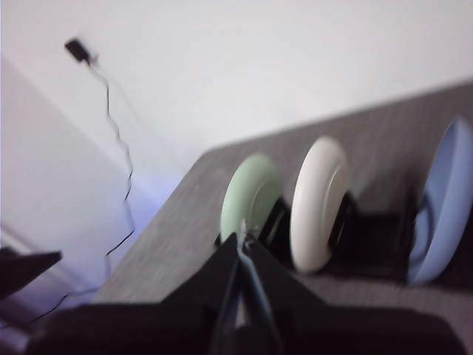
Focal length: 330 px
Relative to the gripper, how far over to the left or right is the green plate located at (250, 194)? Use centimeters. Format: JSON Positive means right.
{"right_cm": 1.4}

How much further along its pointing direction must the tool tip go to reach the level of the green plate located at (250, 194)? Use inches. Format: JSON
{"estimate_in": 15.1}

